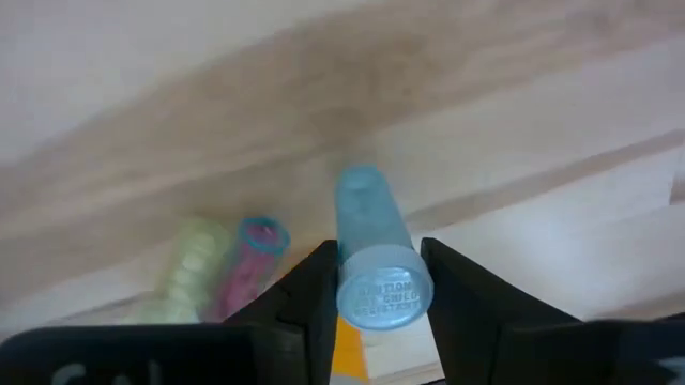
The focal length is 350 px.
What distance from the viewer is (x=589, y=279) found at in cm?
20.1

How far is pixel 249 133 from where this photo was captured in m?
0.137

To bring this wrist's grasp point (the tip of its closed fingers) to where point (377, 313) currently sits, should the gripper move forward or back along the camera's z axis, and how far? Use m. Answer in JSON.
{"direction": "back", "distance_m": 0.020}

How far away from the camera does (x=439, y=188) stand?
0.159 m

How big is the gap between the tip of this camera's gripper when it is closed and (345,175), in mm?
46

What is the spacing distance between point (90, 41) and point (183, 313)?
121mm

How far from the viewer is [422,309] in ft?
0.293

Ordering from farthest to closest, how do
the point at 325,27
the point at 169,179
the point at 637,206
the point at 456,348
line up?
the point at 637,206
the point at 169,179
the point at 325,27
the point at 456,348

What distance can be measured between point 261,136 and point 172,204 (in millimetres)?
51

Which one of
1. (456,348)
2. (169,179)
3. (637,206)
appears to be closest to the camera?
(456,348)

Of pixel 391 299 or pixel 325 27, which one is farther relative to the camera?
pixel 325 27

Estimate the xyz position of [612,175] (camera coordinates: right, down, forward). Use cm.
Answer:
(12.8, -1.0, 16.5)

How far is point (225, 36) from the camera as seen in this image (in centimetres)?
11.9

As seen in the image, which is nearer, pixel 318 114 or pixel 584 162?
pixel 318 114

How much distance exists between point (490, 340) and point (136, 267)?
0.534 ft

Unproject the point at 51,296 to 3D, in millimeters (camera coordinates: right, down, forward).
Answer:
(-144, 49, 168)

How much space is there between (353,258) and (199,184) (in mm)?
87

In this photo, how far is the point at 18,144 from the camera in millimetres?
130

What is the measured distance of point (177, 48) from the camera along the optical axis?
0.392 feet

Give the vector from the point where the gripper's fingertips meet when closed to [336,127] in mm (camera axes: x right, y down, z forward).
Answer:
(-14, -46, 30)

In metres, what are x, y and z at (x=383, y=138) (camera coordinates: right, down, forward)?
(0.016, -0.024, 0.144)

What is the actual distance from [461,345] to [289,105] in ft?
0.331

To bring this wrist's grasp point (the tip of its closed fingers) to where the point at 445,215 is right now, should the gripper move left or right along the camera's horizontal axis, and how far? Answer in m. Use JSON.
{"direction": "right", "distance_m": 0.038}

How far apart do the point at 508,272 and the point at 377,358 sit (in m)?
0.097

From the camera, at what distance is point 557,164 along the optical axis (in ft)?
0.522

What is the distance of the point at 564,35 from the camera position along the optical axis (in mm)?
130
